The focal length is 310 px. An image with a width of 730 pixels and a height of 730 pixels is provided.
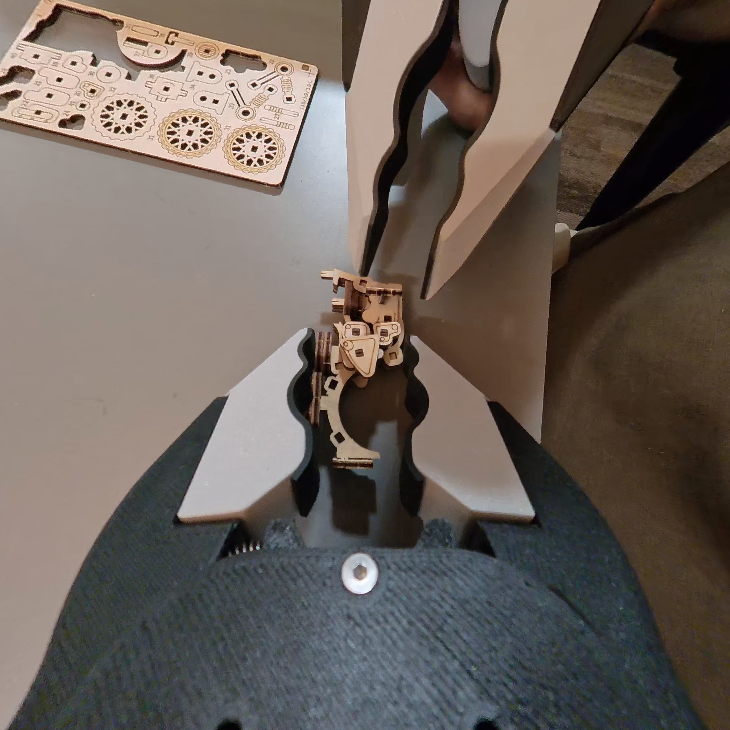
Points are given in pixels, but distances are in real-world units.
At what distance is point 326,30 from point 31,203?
0.20 m

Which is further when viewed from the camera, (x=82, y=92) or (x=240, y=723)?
(x=82, y=92)

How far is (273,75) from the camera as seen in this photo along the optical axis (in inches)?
7.33

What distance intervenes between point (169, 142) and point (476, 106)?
16.4cm

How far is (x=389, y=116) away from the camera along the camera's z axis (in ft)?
0.35

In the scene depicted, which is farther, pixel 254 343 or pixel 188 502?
pixel 254 343

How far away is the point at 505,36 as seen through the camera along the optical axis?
0.09 meters

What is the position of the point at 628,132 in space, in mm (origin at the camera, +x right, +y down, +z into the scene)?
(1052, -929, 1223)

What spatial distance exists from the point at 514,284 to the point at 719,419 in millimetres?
105

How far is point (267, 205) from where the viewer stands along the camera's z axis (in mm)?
169

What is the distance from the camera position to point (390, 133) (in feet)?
0.36

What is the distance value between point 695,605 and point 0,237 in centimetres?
35.1

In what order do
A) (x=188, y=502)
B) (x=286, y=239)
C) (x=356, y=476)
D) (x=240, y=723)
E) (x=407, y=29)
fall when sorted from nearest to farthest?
(x=240, y=723), (x=188, y=502), (x=407, y=29), (x=356, y=476), (x=286, y=239)

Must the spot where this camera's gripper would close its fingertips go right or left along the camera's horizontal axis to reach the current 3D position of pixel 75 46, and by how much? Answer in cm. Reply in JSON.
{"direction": "left", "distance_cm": 17.0}

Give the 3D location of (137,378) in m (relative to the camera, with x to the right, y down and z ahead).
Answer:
(-0.105, 0.006, 0.142)

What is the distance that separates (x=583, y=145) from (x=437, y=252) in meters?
1.57

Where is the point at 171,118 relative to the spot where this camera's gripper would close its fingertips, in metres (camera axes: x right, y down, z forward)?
(-0.110, -0.125, 0.021)

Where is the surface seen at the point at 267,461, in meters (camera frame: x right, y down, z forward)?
(-0.023, 0.023, 0.074)

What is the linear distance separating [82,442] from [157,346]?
0.166ft

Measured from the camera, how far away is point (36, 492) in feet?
0.42

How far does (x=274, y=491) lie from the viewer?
0.07 metres

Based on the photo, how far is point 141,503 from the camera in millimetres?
64

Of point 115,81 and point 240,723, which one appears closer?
point 240,723

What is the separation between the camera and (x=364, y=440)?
0.476 ft

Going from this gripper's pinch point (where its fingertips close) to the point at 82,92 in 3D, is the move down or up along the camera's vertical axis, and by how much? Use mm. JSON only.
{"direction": "up", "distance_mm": 138}

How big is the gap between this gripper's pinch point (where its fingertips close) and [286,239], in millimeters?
70

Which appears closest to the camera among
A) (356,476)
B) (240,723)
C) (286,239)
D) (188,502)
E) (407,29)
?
(240,723)
